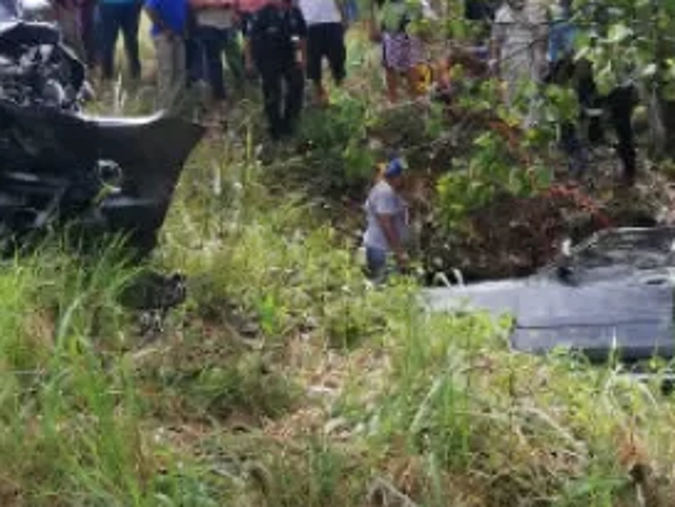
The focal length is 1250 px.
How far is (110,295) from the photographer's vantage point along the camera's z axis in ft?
12.0

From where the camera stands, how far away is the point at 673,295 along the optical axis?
11.7 ft

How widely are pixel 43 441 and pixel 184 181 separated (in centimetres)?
193

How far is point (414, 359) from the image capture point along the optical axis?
3362 mm

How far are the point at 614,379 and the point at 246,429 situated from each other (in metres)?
1.01

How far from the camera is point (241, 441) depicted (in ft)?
10.1

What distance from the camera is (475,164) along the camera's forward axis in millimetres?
4255

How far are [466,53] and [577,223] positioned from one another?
823 mm

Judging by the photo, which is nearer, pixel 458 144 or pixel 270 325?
pixel 270 325

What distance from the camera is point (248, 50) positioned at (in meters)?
5.08

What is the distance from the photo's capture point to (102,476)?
9.29 feet

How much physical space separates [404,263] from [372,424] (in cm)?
125

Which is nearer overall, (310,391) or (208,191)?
(310,391)

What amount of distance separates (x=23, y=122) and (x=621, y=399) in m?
2.30

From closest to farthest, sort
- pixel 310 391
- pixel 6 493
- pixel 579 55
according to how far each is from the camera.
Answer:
1. pixel 6 493
2. pixel 310 391
3. pixel 579 55

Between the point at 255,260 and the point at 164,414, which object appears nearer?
the point at 164,414

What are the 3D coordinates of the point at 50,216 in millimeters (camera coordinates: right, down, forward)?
(-991, -131, 4301)

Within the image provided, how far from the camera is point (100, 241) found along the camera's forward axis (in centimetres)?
421

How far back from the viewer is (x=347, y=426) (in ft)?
10.4

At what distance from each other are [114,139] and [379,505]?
1966 mm

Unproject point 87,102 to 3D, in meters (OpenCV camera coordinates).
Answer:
(-1.02, -0.61, 5.02)

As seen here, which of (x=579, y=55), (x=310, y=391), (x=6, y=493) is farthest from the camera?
(x=579, y=55)

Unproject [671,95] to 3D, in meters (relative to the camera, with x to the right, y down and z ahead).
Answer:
(1.10, -0.52, 4.10)
